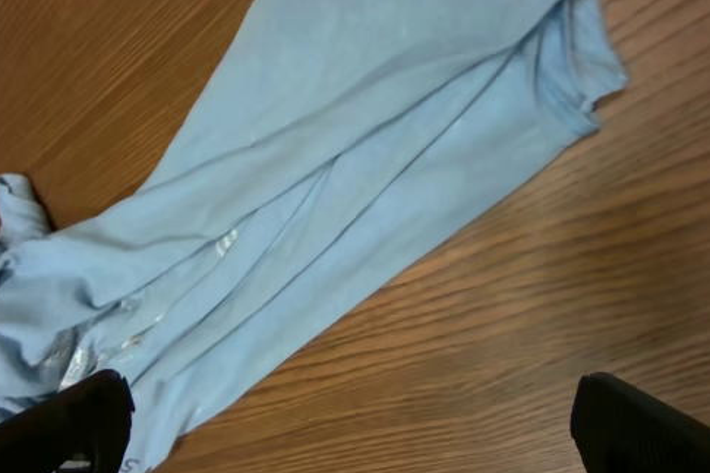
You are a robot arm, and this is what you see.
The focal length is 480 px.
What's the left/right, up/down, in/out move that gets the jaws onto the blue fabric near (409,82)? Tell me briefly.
Travel 3.1 cm right, 3.1 cm up and 20.6 cm forward.
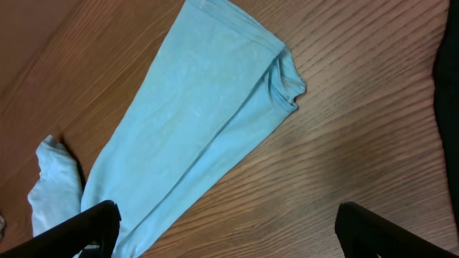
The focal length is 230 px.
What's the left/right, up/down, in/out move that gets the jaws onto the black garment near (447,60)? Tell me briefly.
Travel 20.3 cm right, 3.9 cm up and 15.1 cm forward.
